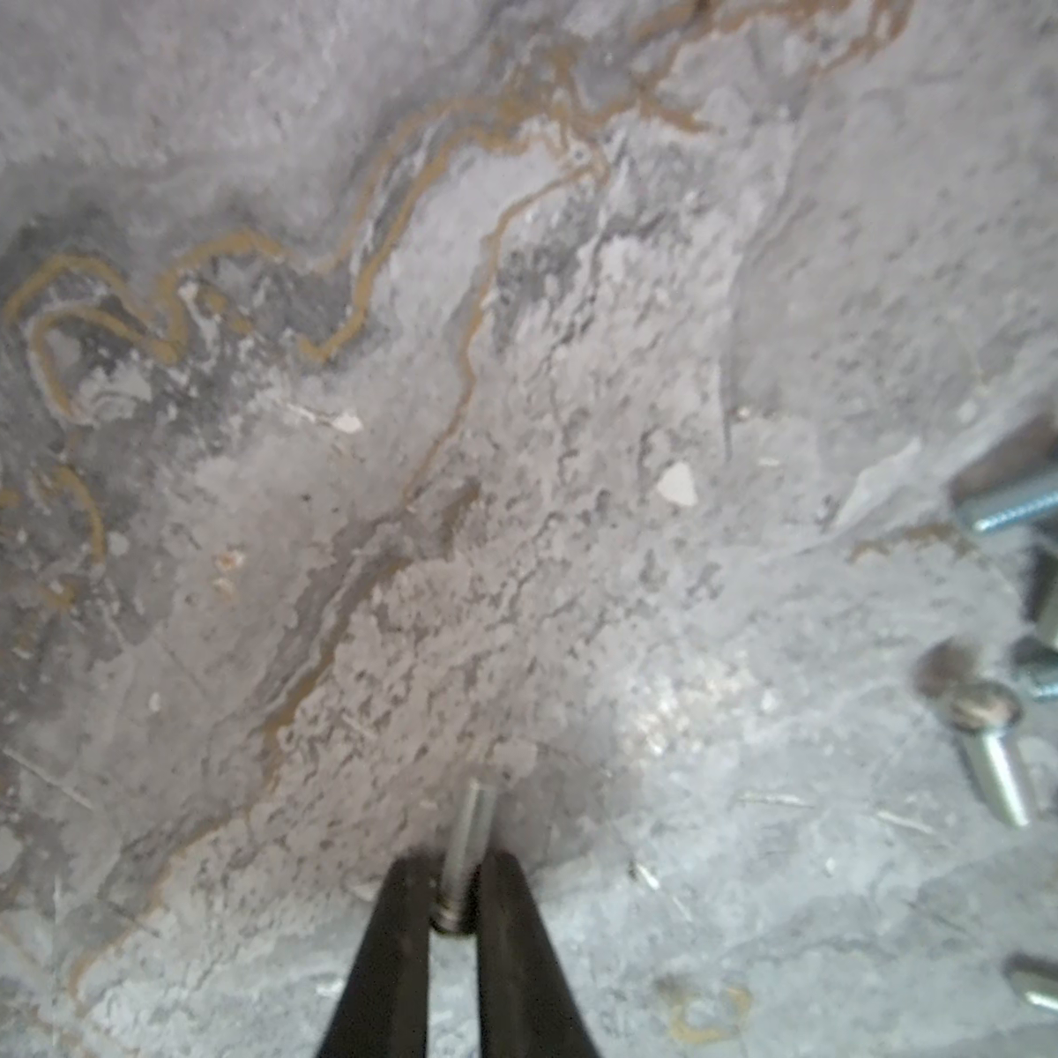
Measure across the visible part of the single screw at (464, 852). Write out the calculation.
Physical size ≈ 2.3 cm
Edge pixels: (443, 933), (483, 782)
Size in pixels = √((483 − 443)² + (933 − 782)²) = 156 px
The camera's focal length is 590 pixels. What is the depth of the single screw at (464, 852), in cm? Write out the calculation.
Depth = focal length × physical size / size in pixels = 590 × 2.3 / 156 = 8.7 cm
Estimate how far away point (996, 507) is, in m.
0.076
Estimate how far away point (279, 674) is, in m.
0.082
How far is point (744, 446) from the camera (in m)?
0.075
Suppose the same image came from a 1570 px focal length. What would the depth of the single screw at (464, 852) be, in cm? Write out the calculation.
Depth = focal length × physical size / size in pixels = 1570 × 2.3 / 156 = 23.1 cm
